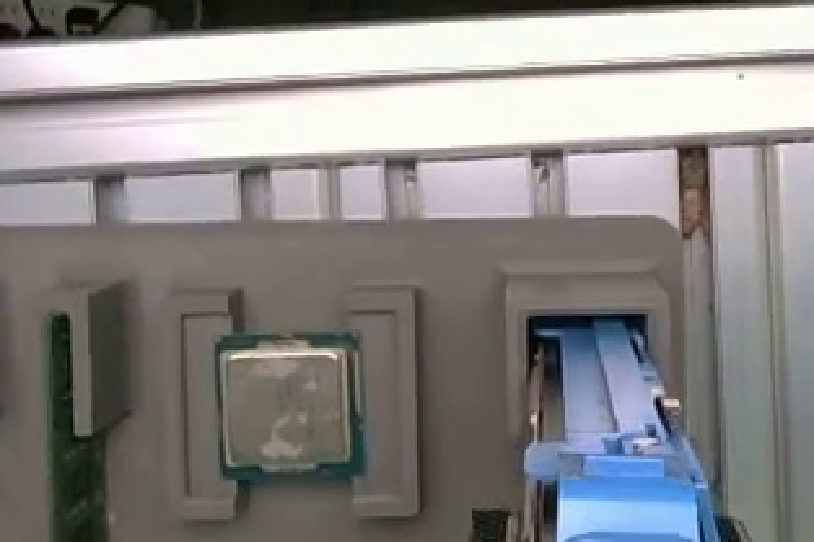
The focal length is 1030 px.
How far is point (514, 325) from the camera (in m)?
0.243
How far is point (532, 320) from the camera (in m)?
0.244
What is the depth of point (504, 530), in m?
0.138
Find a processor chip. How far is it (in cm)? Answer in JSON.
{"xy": [289, 405], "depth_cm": 26.2}
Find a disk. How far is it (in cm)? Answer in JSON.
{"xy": [600, 395], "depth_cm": 17.9}
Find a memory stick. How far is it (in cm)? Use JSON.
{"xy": [71, 522], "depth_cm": 25.7}
